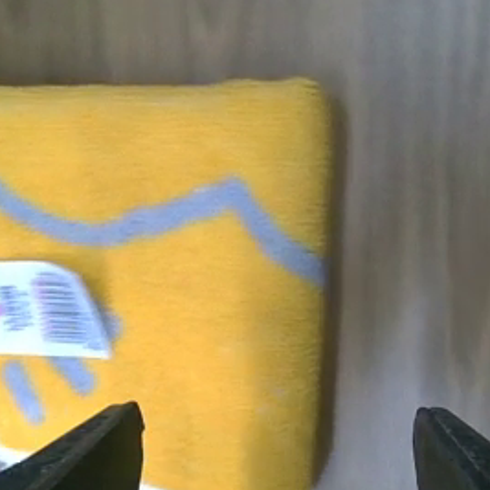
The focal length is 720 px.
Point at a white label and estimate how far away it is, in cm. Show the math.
Pixel: (28, 307)
Endpoints: (32, 261), (32, 353)
Size in the image = 353 − 261 = 92 px
True size ≈ 2.9 cm
Distance = focal length × true size / size in the image = 720 × 2.9 / 92 = 22.7 cm
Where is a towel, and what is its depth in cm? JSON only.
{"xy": [175, 200], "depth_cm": 19.6}
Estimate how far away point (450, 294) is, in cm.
19.8
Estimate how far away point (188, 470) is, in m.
0.22
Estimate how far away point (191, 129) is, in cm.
18.8
